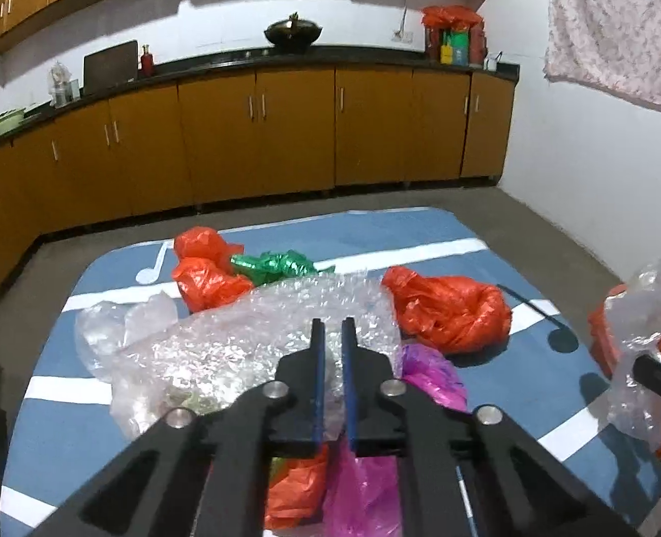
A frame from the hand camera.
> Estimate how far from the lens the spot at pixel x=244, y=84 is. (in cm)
It's about 122 cm away.
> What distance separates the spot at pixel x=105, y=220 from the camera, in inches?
It's about 55 in away.
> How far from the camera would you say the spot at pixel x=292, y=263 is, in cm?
Approximately 28 cm.
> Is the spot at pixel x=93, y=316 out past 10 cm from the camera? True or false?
true
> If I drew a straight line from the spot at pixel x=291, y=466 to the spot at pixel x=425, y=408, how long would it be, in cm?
Straight line: 9 cm.
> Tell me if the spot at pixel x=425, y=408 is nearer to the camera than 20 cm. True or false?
true
